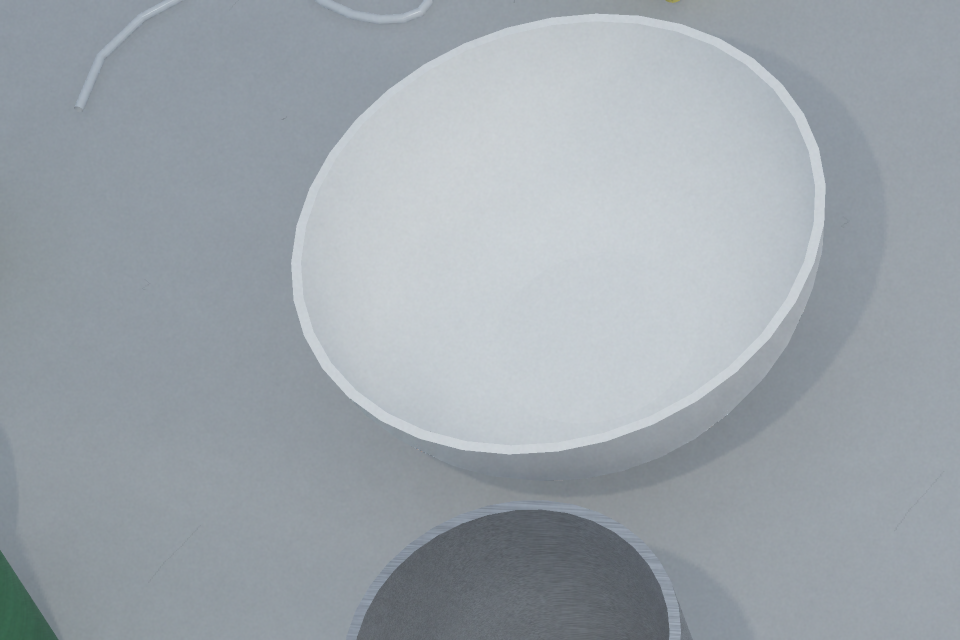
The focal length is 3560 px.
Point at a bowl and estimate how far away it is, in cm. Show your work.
Position in the image: (562, 245)
Edge pixels: (382, 426), (751, 57)
Size in pixels = √((751 − 382)² + (426 − 57)²) = 522 px
Physical size ≈ 15.9 cm
Depth = focal length × physical size ÷ size in pixels = 3560 × 15.9 ÷ 522 = 108.4 cm
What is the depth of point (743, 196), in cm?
107.1
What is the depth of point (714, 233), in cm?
107.9
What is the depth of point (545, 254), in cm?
109.6
